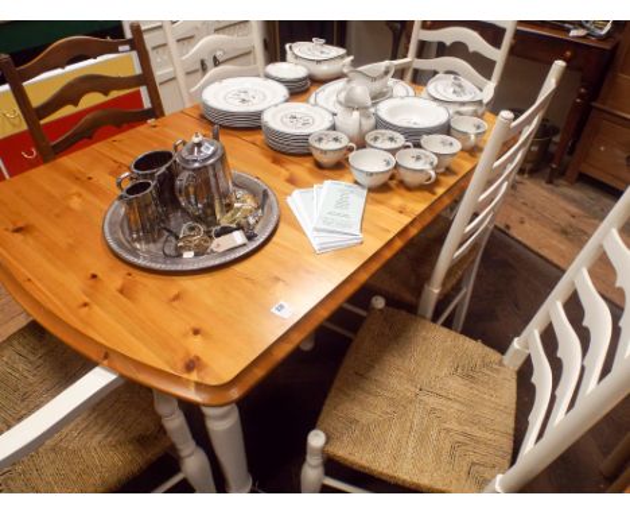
- Find the depth of the lidded tureen at (318, 58).
(A) 1.88 m
(B) 0.91 m
(C) 0.44 m
- A
- What's the z-distance of the teacup at (387, 140) from the camera?
(A) 2.34 m
(B) 3.55 m
(C) 1.54 m
(D) 1.02 m
- C
- Depth of the silver teapot from the viewer?
(A) 2.06 m
(B) 1.29 m
- B
